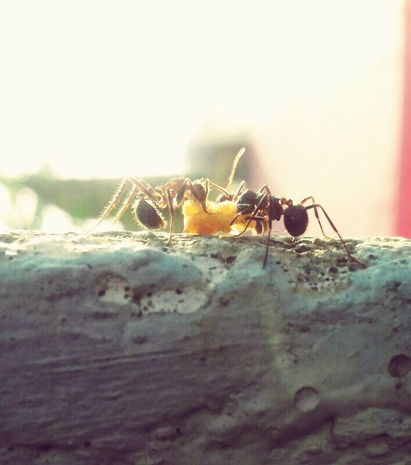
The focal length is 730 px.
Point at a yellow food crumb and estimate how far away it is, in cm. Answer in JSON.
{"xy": [212, 218], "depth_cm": 5.4}
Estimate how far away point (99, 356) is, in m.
0.04
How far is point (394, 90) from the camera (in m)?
0.08
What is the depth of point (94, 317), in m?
0.04
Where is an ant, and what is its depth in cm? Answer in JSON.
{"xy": [163, 198], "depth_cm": 5.6}
